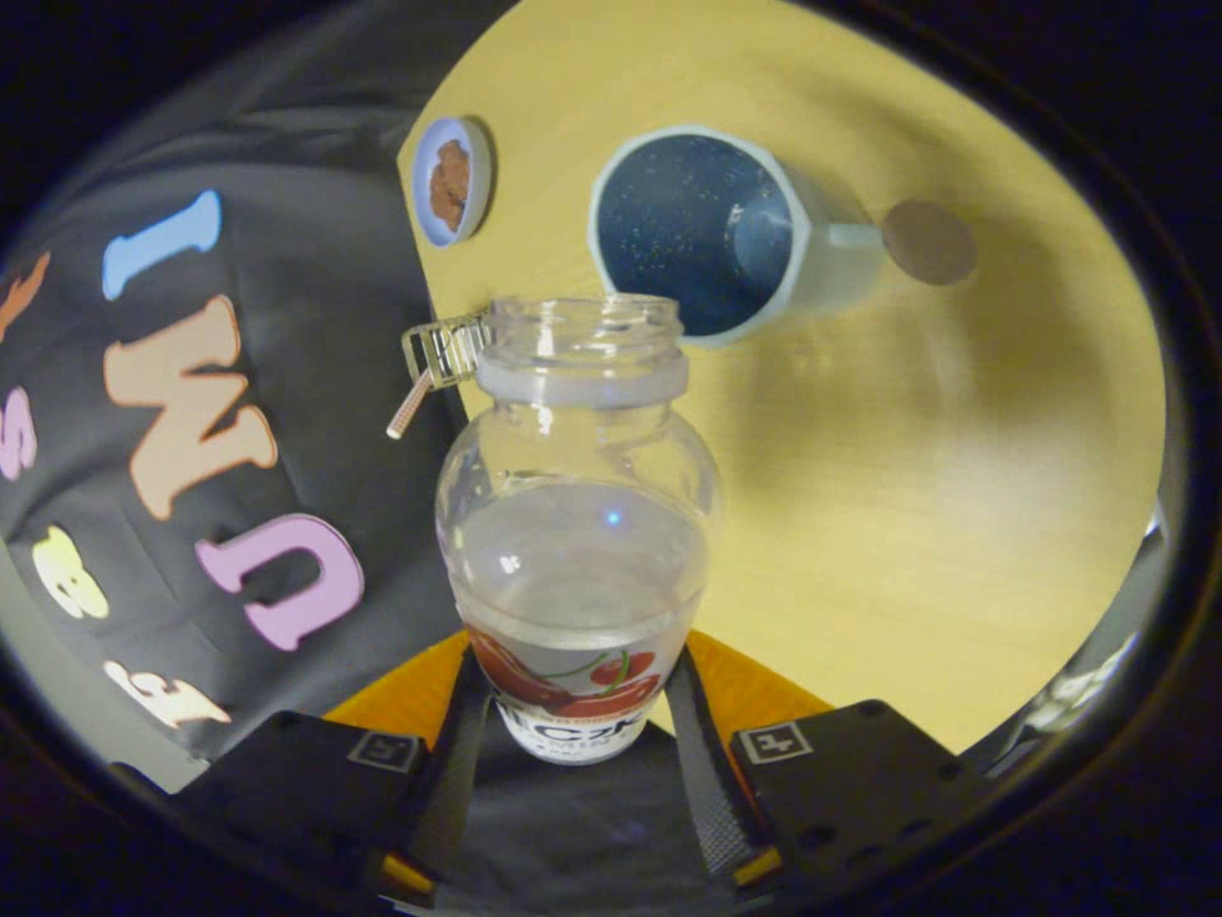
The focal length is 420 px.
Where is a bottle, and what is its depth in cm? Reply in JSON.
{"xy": [578, 475], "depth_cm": 7.9}
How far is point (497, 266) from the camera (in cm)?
37.8
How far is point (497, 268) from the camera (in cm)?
37.9
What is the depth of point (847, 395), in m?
0.18
